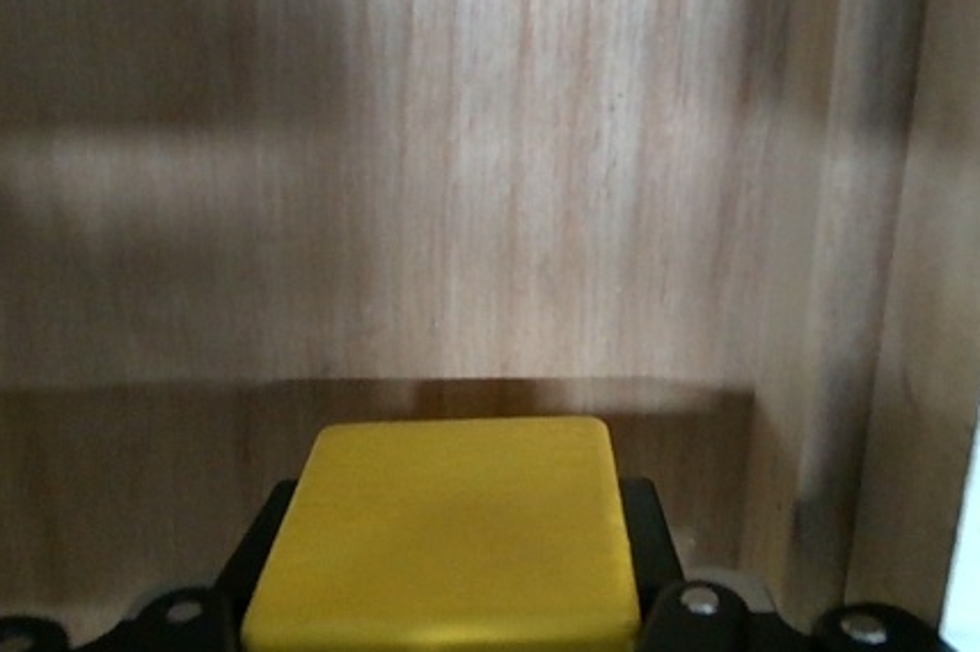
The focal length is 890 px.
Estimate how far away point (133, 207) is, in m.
0.158
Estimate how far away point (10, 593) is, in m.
0.187
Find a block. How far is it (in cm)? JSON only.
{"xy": [443, 600], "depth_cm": 10.7}
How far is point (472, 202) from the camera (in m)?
0.157
